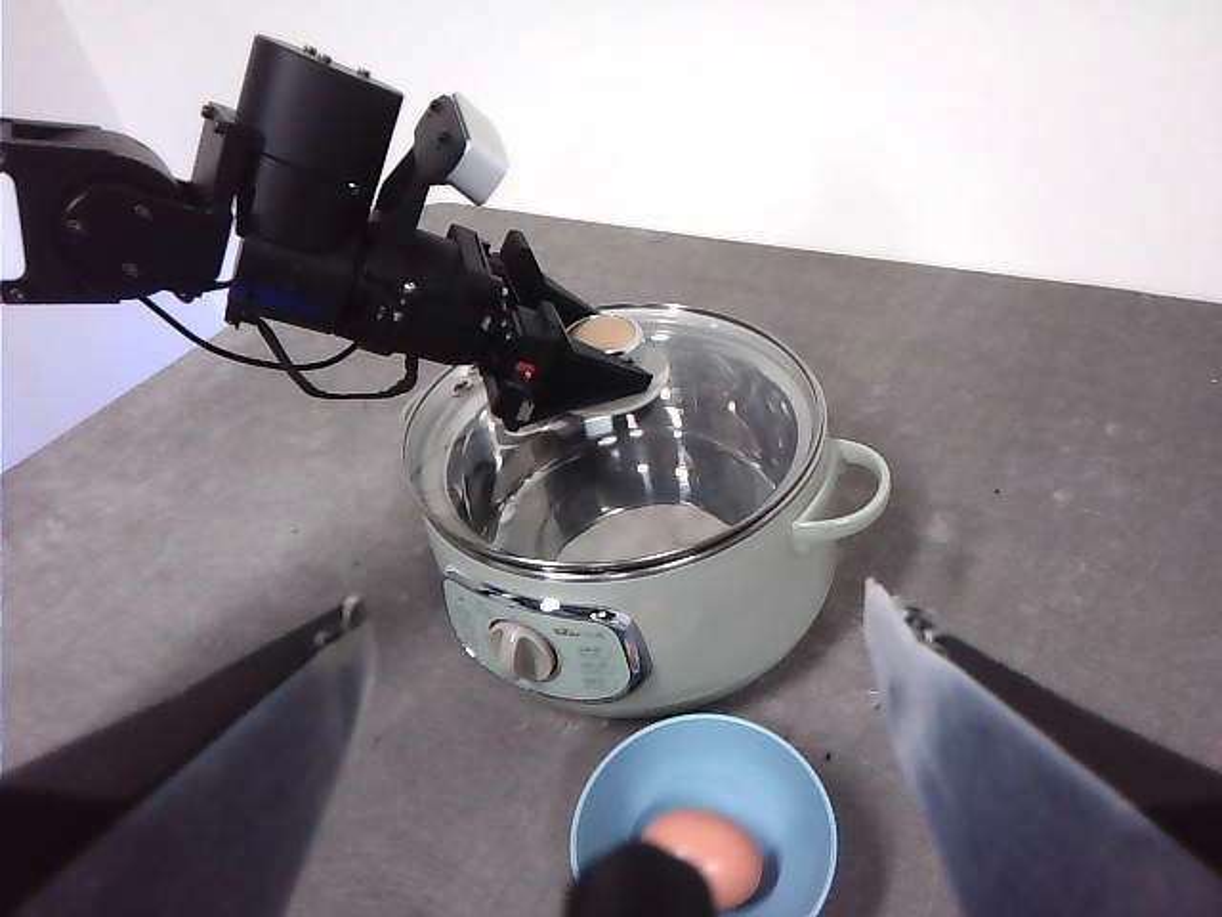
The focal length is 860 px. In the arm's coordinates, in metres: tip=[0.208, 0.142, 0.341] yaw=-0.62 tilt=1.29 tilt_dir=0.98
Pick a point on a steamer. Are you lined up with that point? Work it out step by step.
Steamer: pixel (707, 595)
Spot straight below the gripper: below the picture
Gap right in the picture ≈ 0.019 m
Gap up in the picture ≈ 0.198 m
Picture right, in the arm's axes = (cos(yaw), sin(yaw)) = (cos(-0.62), sin(-0.62)) = (0.814, -0.581)
Picture up, in the arm's axes = (-sin(yaw), cos(yaw)) = (0.581, 0.814)
Move = gap right × picture right + gap up × picture up = 0.019 × (0.814, -0.581) + 0.198 × (0.581, 0.814) = (0.131, 0.150) m
Target = tip + move = (0.208, 0.142) + (0.131, 0.150) = (0.339, 0.292) m
Distance to move = √(0.131² + 0.150²) = 0.199 m
Lined up (within 0.02 m)? 0.199 ≥ 0.02, so no
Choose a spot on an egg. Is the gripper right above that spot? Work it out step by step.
Egg: pixel (703, 854)
Spot straight below the gripper: below the picture
Gap right in the picture ≈ 0.008 m
Gap up in the picture ≈ 0.114 m
Picture right, in the arm's axes = (cos(yaw), sin(yaw)) = (cos(-0.62), sin(-0.62)) = (0.814, -0.581)
Picture up, in the arm's axes = (-sin(yaw), cos(yaw)) = (0.581, 0.814)
Move = gap right × picture right + gap up × picture up = 0.008 × (0.814, -0.581) + 0.114 × (0.581, 0.814) = (0.073, 0.088) m
Target = tip + move = (0.208, 0.142) + (0.073, 0.088) = (0.281, 0.230) m
Distance to move = √(0.073² + 0.088²) = 0.114 m
Lined up (within 0.02 m)? 0.114 ≥ 0.02, so no
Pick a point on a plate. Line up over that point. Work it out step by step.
Plate: pixel (631, 795)
Spot straight below the gripper: below the picture
Gap right in the picture ≈ -0.025 m
Gap up in the picture ≈ 0.149 m
Picture right, in the arm's axes = (cos(yaw), sin(yaw)) = (cos(-0.62), sin(-0.62)) = (0.814, -0.581)
Picture up, in the arm's axes = (-sin(yaw), cos(yaw)) = (0.581, 0.814)
Move = gap right × picture right + gap up × picture up = -0.025 × (0.814, -0.581) + 0.149 × (0.581, 0.814) = (0.066, 0.136) m
Target = tip + move = (0.208, 0.142) + (0.066, 0.136) = (0.274, 0.278) m
Distance to move = √(0.066² + 0.136²) = 0.151 m
Lined up to begin with (within 0.02 m)? 0.151 ≥ 0.02, so no
